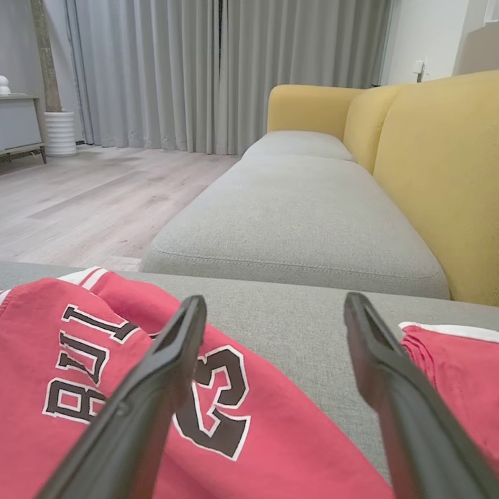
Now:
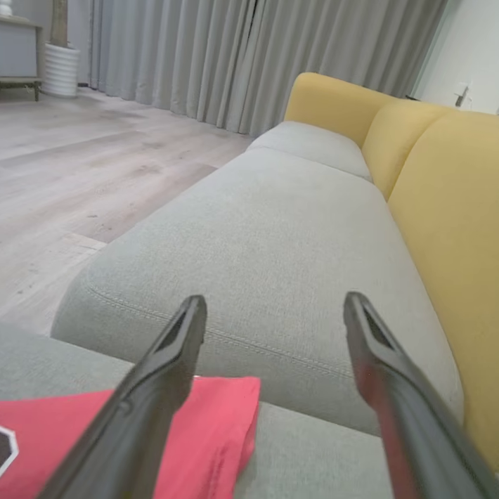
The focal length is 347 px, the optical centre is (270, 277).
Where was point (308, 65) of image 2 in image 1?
[279, 80]
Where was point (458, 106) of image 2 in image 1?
[418, 82]
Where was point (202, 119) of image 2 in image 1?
[193, 149]
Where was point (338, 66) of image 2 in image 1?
[306, 75]
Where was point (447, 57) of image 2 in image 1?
[401, 43]
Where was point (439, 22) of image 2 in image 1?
[388, 14]
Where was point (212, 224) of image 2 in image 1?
[232, 202]
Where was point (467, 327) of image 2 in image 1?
[442, 233]
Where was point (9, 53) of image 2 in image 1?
[16, 126]
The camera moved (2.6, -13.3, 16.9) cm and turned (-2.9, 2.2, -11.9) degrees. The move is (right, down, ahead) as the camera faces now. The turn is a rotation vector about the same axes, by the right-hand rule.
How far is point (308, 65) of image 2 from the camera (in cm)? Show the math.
Match in image 1: (279, 80)
Lens distortion: small
With the camera's turn undone = (279, 80) rotated by (2.9, -2.2, 11.9) degrees = (309, 62)
Shift in y = 62 − 65 = -3 px, too small to triangulate
Depth by eye ≈ 300.3 cm
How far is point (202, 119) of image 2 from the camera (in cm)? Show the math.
Match in image 1: (193, 149)
Lens distortion: small
With the camera's turn undone = (193, 149) rotated by (2.9, -2.2, 11.9) degrees = (208, 113)
Shift in x = 208 − 202 = 6 px, too small to triangulate
Depth by eye ≈ 335.0 cm
